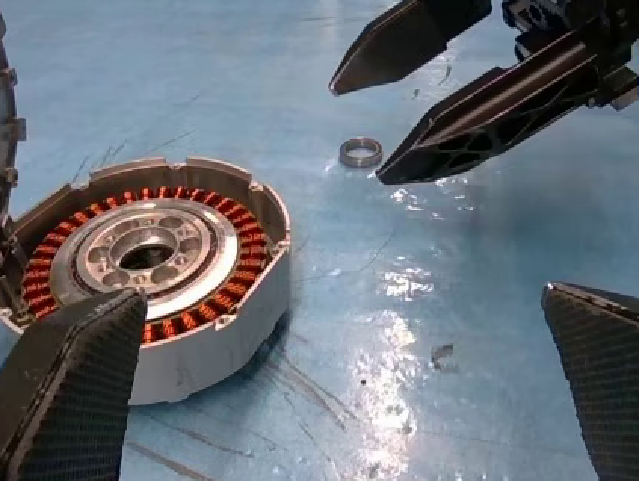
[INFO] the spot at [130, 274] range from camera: 7.0 inches
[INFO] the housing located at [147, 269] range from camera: 7.1 inches
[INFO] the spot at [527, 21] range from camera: 8.6 inches
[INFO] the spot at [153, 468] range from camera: 6.1 inches
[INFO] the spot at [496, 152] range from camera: 7.9 inches
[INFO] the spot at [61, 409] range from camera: 2.7 inches
